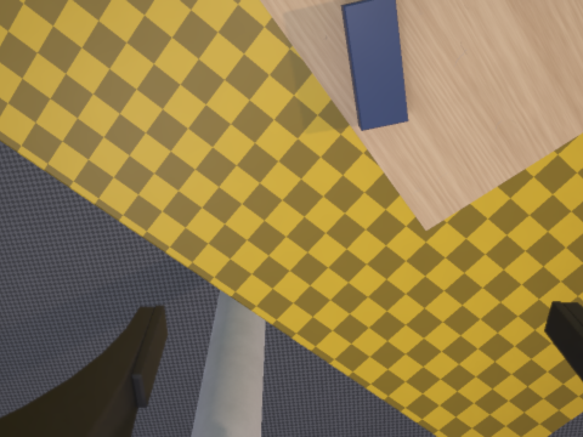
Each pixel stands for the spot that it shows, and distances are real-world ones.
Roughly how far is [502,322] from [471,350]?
0.099ft

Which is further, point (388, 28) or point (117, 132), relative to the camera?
point (117, 132)

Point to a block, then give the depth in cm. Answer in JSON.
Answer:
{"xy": [375, 62], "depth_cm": 27.6}

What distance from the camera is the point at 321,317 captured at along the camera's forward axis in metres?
0.359

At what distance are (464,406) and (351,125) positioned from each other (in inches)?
9.49

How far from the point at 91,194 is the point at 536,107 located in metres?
0.275

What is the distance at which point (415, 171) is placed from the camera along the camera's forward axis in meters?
0.316

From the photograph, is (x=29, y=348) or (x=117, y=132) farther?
(x=29, y=348)

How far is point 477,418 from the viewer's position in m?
0.401

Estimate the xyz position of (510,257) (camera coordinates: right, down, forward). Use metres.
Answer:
(0.145, 0.026, 0.343)

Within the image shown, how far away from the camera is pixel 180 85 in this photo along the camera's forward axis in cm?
29.1

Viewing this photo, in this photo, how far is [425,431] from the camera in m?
1.424

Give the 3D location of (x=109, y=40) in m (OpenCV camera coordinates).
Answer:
(-0.102, -0.100, 0.280)

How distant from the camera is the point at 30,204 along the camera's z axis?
1.118 metres

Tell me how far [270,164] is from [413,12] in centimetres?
11.7

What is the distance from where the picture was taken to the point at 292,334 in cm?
36.5

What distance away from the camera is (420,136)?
12.09 inches
